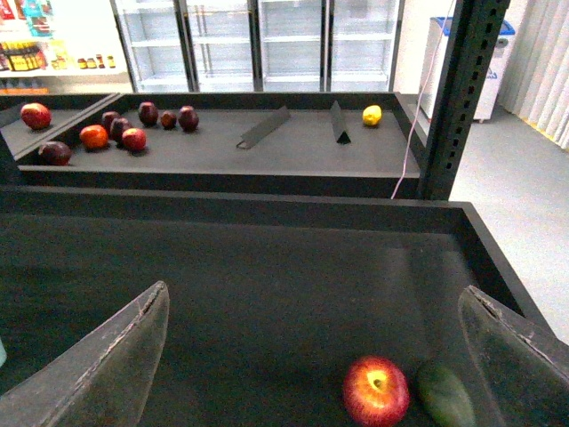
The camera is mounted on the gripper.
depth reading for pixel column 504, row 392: 8.3 cm
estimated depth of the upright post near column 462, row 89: 61.7 cm
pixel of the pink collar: Pink collar not visible
